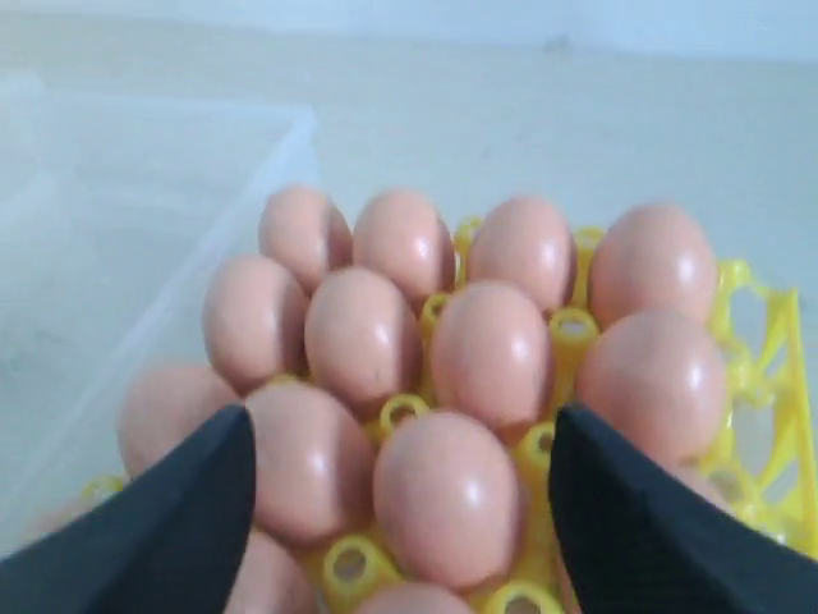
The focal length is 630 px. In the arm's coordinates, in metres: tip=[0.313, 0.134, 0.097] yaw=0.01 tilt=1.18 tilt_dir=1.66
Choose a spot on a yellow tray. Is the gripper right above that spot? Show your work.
Yellow tray: at (764, 384)
Spot straight below the gripper: (446, 588)
Gap right in the picture ~ 0.112 m
Gap up in the picture ~ 0.071 m
Picture right, in the arm's axes = (cos(yaw), sin(yaw)) = (cos(0.01), sin(0.01)) = (1.000, 0.010)
Picture up, in the arm's axes = (-sin(yaw), cos(yaw)) = (-0.010, 1.000)
Move = gap right * picture right + gap up * picture up = 0.112 * (1.000, 0.010) + 0.071 * (-0.010, 1.000) = (0.111, 0.072) m
New position = tip + move = (0.313, 0.134) + (0.111, 0.072) = (0.424, 0.206) m
Distance to move = sqrt(0.111**2 + 0.072**2) = 0.132 m
Lined up (within 0.02 m)? 0.132 >= 0.02, so no
